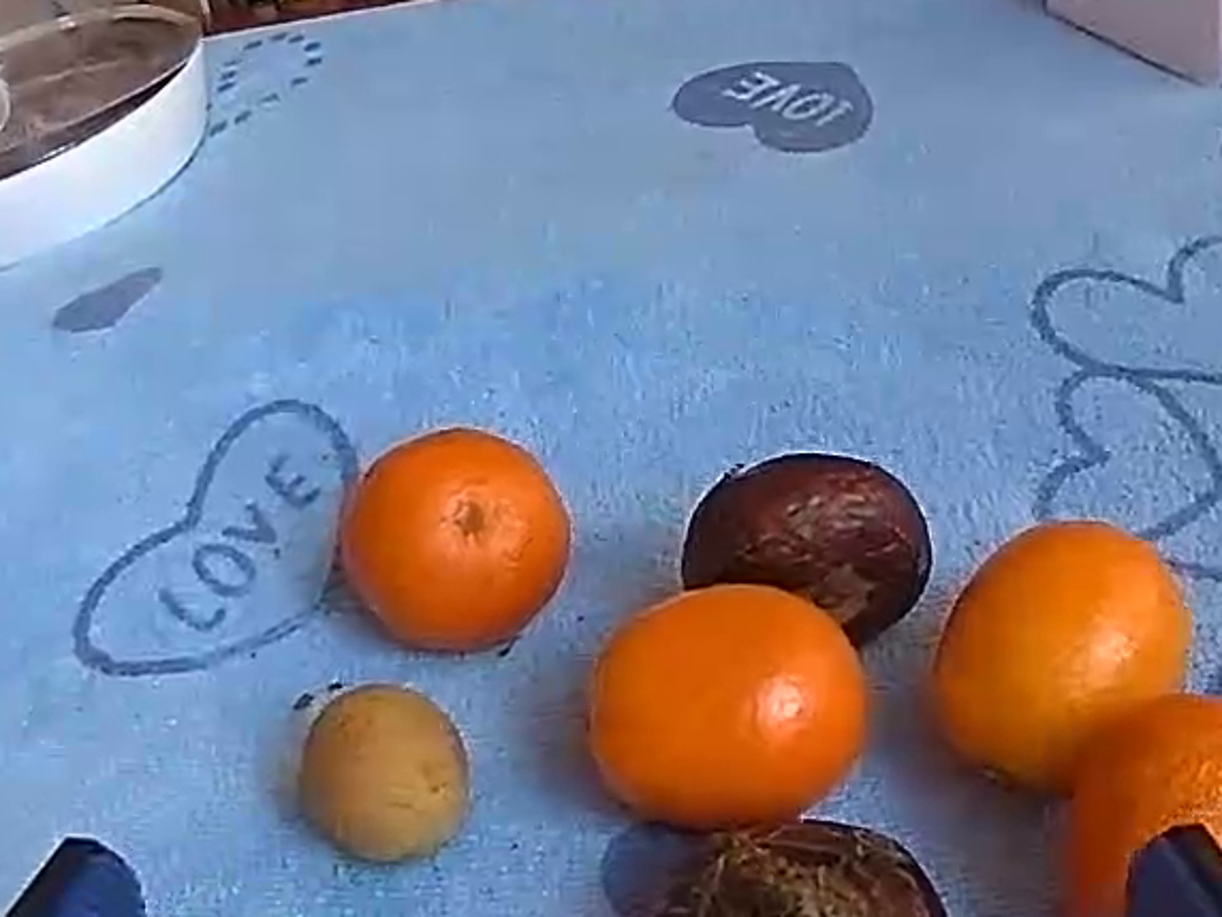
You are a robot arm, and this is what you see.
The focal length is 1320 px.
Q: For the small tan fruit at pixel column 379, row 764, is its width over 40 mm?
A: no
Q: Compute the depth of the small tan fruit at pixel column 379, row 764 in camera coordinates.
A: 191 mm
